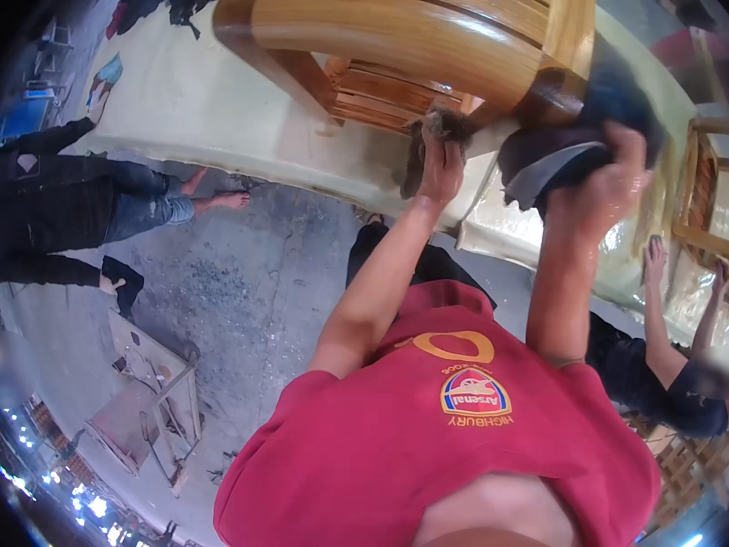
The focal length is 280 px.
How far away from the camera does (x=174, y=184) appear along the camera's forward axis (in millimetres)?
1189

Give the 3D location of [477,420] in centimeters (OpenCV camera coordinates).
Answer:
(8.4, 11.2, 18.0)

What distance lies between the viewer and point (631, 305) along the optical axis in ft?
2.14

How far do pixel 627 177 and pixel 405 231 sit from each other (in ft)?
0.96

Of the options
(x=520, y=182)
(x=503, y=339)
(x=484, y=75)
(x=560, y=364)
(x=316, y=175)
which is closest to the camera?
(x=484, y=75)

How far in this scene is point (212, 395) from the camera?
1993 millimetres

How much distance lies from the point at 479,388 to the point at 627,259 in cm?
75.0

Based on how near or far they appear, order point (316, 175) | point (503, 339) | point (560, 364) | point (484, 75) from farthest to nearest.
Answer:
point (316, 175)
point (503, 339)
point (560, 364)
point (484, 75)

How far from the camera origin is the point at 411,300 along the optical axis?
19.89 inches

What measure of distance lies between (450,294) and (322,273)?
1083 mm

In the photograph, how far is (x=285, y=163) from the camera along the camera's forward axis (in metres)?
0.62

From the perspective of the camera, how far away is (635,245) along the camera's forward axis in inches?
20.75

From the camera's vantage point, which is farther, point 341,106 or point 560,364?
point 341,106

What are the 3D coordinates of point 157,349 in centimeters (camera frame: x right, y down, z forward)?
(-162.3, 57.3, 168.5)

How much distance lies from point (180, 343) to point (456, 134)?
2.24m

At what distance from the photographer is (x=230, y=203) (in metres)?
1.39

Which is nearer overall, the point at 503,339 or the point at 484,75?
the point at 484,75

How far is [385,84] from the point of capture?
41.8cm

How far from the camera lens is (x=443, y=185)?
380 mm

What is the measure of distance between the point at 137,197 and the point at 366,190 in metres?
0.90

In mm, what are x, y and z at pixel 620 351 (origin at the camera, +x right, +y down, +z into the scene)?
(883, 271, 639)

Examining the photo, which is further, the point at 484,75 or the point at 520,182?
the point at 520,182

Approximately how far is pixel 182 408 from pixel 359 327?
7.618 ft
